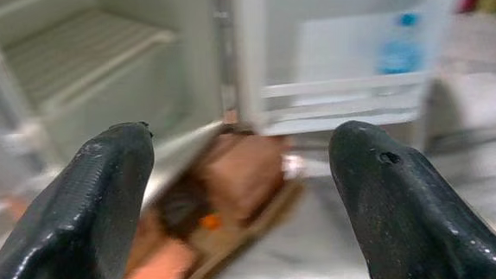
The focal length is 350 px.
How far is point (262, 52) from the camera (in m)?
0.670
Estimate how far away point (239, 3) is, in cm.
61.0
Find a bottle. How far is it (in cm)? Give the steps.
Pixel: (401, 55)
Edge pixels: (400, 16), (400, 72)
Size in the image = 72 − 16 = 56 px
Actual size ≈ 11.4 cm
Distance = focal length × actual size ÷ size in the image = 350 × 11.4 ÷ 56 = 71.2 cm
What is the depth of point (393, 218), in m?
0.069
